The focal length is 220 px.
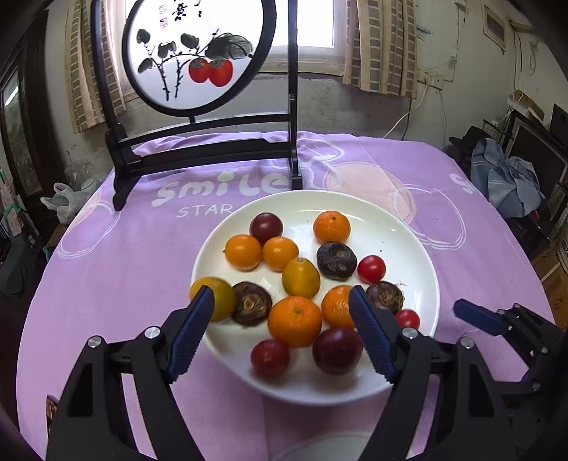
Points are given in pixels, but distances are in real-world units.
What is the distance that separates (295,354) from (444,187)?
41.5 centimetres

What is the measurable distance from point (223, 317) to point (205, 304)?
0.076 metres

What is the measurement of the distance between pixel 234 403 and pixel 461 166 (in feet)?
4.304

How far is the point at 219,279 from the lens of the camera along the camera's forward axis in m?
0.173

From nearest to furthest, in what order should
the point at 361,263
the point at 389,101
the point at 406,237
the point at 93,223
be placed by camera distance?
the point at 361,263 → the point at 406,237 → the point at 93,223 → the point at 389,101

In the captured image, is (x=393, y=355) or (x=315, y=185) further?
(x=315, y=185)

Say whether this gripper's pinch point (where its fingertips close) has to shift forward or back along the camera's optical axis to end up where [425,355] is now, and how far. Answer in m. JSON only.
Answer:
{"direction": "back", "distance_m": 0.075}

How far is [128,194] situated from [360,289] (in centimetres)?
45.1

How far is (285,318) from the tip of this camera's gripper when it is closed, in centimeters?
4.5

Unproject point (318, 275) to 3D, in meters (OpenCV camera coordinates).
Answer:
(0.036, 0.040, 0.204)

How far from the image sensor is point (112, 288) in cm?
21.5

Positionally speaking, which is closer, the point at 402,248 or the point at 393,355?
the point at 393,355

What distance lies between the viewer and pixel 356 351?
0.460ft

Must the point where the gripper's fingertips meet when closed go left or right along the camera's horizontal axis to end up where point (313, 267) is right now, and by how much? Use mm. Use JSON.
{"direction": "right", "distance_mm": 31}

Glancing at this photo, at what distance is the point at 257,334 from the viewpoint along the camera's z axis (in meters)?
0.185

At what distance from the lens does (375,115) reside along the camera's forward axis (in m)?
0.881

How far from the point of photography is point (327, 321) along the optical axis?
180 mm

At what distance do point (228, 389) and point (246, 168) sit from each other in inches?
13.81

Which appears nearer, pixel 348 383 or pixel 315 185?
pixel 348 383

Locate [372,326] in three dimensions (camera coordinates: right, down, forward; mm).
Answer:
(40, 40, 83)

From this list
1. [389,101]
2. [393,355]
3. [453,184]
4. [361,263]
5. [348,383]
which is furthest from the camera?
[389,101]

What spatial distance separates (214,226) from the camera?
287 millimetres

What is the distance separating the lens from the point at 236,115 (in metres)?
0.322

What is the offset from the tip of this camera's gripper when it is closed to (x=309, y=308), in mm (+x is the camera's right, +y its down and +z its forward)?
(23, 26, 37)

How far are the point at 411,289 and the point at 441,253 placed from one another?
0.095m

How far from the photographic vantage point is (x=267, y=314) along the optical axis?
0.186m

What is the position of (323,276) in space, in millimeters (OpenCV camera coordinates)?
(47, 46, 232)
